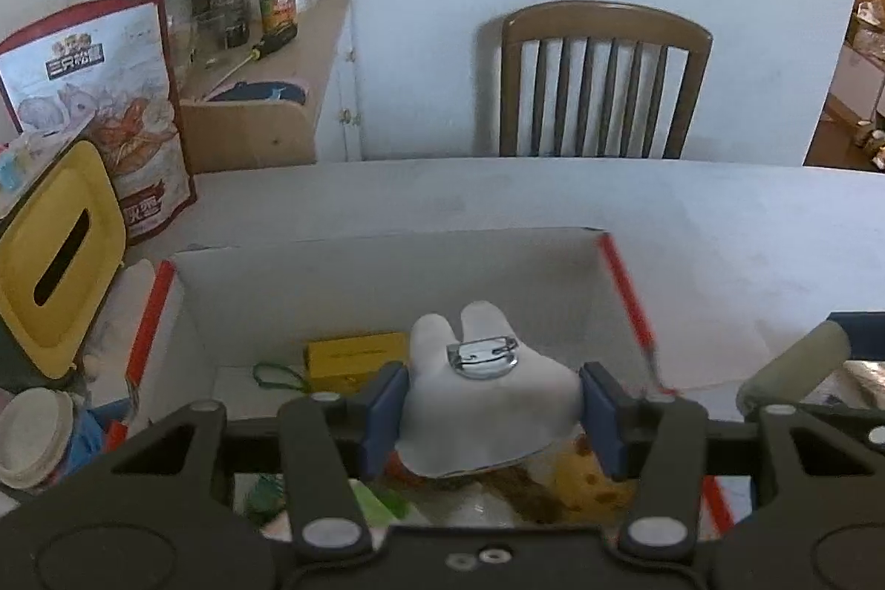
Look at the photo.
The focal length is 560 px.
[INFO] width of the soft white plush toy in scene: 4cm.
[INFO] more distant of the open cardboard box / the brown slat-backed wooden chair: The brown slat-backed wooden chair.
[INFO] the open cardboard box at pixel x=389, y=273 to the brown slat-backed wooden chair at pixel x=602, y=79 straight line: 94cm.
